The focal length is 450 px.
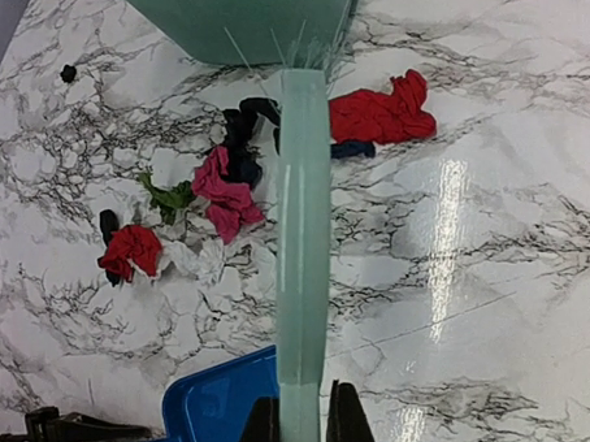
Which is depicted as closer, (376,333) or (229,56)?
(376,333)

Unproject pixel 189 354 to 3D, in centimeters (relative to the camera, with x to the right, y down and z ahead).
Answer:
(-9.2, 11.8, 37.6)

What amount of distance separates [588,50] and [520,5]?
7.6cm

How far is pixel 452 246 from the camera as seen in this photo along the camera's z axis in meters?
0.325

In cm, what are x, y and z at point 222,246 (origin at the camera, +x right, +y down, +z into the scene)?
(-6.3, 2.2, 38.7)

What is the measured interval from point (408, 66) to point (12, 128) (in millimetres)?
547

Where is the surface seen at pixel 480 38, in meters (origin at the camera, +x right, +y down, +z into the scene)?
(0.167, -0.160, 0.353)

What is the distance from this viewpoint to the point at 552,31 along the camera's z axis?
33.0cm

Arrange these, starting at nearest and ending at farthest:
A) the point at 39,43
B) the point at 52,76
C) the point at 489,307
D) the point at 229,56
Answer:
the point at 489,307
the point at 229,56
the point at 52,76
the point at 39,43

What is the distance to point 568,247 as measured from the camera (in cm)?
29.3

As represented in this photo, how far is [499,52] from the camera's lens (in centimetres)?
34.4

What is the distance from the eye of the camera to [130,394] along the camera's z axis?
1.269 ft

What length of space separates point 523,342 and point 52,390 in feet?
1.503

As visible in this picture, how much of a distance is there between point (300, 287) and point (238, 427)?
0.314 meters

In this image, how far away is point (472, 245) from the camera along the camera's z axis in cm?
32.0

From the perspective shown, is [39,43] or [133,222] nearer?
[133,222]

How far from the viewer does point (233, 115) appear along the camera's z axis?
380 millimetres

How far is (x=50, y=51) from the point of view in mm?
570

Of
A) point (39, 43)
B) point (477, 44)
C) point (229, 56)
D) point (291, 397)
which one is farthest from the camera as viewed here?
point (39, 43)

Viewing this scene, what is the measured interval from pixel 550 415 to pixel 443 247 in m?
0.153

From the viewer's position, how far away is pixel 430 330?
0.316m

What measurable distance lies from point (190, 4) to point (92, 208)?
25.2 centimetres

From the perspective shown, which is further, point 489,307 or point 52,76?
point 52,76
